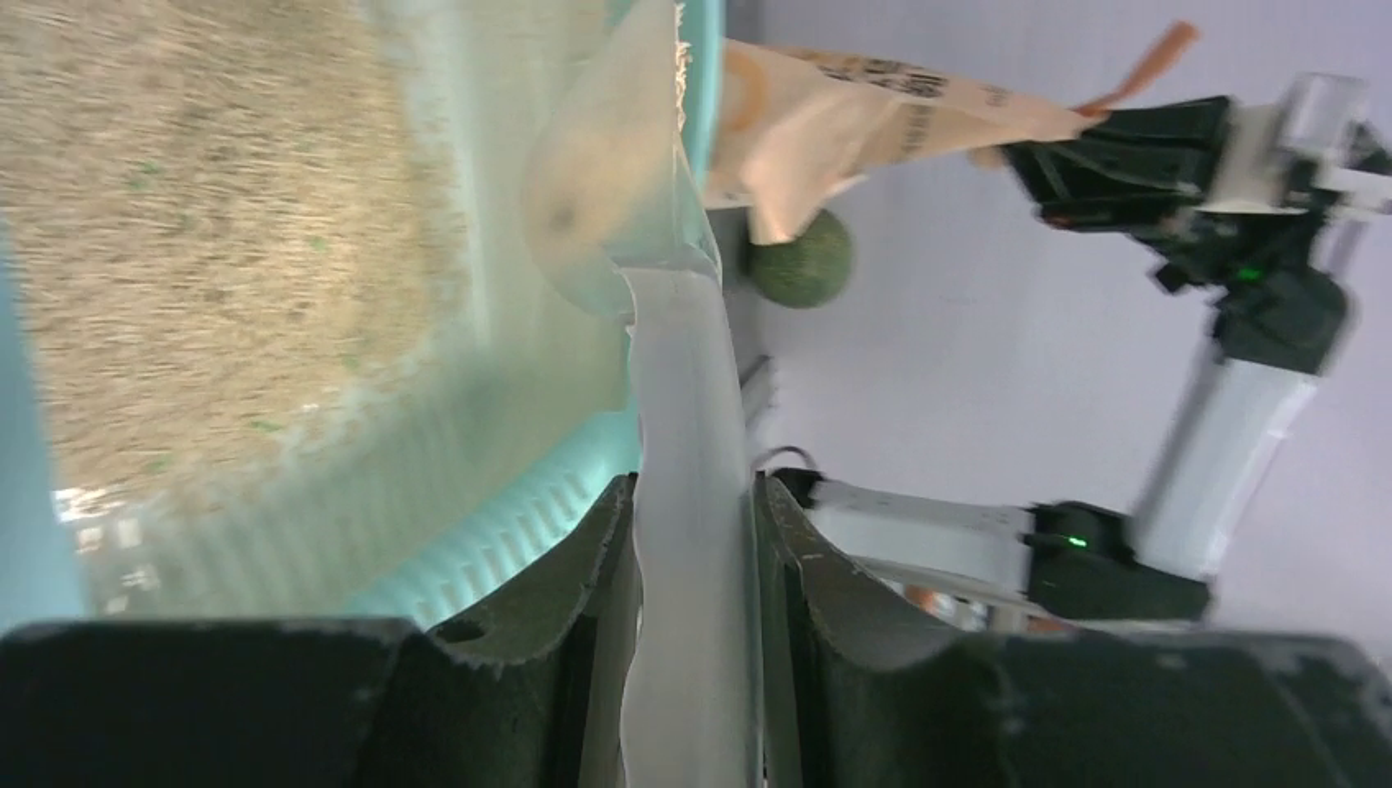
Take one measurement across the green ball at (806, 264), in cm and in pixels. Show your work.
True span ≈ 11.8 cm
Opposite edges: (756, 288), (853, 243)
Apparent span = √((853 − 756)² + (288 − 243)²) = 107 px
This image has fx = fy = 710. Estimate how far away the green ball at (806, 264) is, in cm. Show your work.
Distance from the camera = focal length × true span ÷ apparent span = 710 × 11.8 ÷ 107 = 78.3 cm
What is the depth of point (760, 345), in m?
0.933
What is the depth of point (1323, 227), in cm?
42.8
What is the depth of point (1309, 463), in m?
0.777
